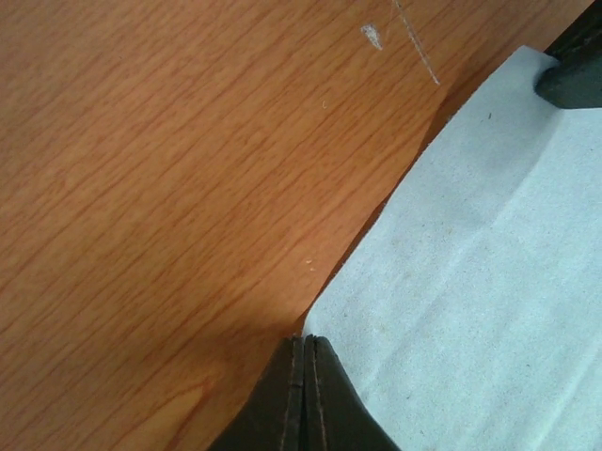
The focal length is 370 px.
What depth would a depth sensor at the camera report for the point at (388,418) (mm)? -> about 102 millimetres
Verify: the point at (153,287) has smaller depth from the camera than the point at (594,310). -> yes
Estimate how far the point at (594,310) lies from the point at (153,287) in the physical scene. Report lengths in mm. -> about 132 millimetres
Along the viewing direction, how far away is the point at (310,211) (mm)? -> about 99 millimetres
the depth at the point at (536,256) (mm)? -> about 111 millimetres
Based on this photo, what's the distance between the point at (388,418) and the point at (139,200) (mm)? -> about 89 millimetres
